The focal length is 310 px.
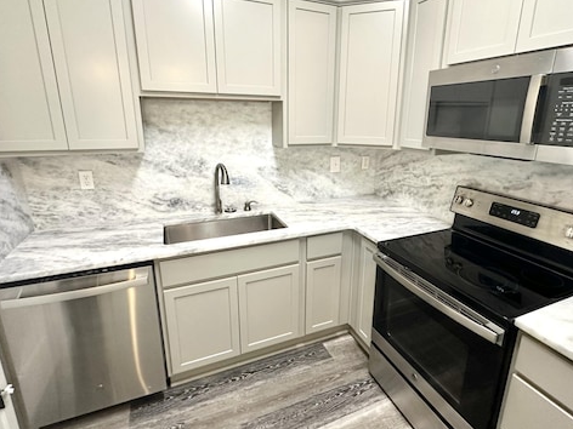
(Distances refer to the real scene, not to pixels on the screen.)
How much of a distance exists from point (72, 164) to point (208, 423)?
1.73 m

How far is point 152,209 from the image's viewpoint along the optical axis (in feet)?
7.29

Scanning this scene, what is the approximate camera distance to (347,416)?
181 cm

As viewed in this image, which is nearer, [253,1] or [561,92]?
[561,92]

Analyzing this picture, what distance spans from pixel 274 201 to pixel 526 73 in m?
1.77

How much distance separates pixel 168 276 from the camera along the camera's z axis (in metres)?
1.76

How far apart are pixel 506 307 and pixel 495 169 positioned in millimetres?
939

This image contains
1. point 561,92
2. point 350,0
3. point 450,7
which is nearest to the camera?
point 561,92

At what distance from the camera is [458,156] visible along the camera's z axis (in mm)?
1941

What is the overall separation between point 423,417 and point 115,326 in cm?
165

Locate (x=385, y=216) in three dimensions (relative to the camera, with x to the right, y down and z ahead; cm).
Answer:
(73, 1, 222)

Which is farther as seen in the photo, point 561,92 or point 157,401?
point 157,401

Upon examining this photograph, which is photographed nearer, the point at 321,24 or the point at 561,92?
the point at 561,92

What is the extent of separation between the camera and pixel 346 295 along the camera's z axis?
89.0 inches

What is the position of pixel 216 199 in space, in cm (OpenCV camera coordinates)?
(-50, -12, 231)

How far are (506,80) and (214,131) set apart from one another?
1.76 meters

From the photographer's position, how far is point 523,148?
120 cm

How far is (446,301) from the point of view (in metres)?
1.32

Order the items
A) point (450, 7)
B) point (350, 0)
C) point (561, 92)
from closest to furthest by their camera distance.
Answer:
1. point (561, 92)
2. point (450, 7)
3. point (350, 0)

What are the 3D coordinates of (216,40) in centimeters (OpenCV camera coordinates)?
(-40, -103, 180)

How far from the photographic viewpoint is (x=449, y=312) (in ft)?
4.23

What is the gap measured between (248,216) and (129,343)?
105cm

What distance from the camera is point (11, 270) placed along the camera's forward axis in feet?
4.95
